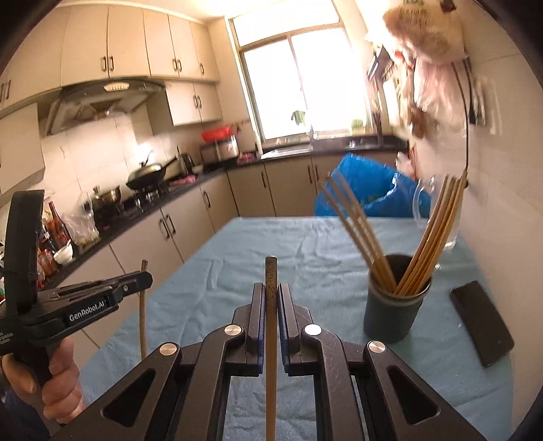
Q1. I'd like the distance from the camera to the spot at pixel (128,103). In metres, please.
A1. 1.047 metres, roughly.

Q2. Work out how far the spot at pixel (130,86) is from the spot at pixel (400,173). In metres, please.
A2. approx 1.525 metres

Q3. Give me the direct distance from the spot at pixel (377,97) to the spot at pixel (128,103). In metres, please.
A3. It comes to 1.960 metres.

